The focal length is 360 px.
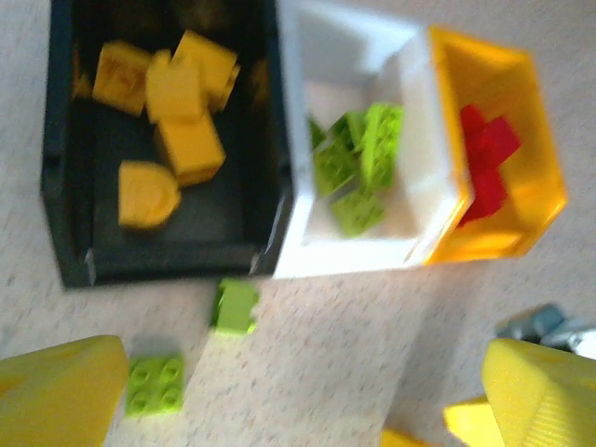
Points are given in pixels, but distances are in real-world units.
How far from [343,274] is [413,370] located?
0.10m

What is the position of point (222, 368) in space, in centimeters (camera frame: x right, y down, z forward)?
(-5.1, 9.7, 24.2)

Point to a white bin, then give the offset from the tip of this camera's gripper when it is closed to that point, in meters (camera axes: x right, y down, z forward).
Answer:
(354, 255), offset (0.038, -0.012, 0.160)

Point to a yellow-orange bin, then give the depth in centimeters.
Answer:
[536, 177], 31.0 centimeters

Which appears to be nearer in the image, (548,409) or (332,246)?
(548,409)

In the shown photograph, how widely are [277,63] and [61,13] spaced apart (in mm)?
111

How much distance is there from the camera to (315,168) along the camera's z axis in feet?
0.90

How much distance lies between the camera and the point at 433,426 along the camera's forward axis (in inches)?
11.49

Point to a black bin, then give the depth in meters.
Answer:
(64, 251), 0.177 meters

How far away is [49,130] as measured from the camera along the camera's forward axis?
163 mm

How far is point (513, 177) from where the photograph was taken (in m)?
0.33

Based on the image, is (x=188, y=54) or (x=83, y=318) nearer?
(x=83, y=318)

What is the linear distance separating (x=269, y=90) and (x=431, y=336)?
0.24 metres

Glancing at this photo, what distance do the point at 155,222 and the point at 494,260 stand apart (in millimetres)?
318

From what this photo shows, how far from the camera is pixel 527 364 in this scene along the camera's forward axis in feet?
0.25

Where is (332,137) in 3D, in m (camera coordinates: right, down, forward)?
(0.030, -0.073, 0.309)

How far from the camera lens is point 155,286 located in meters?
0.24

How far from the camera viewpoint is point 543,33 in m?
0.48

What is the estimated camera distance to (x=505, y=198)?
1.099 feet

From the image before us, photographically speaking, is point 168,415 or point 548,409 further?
point 168,415
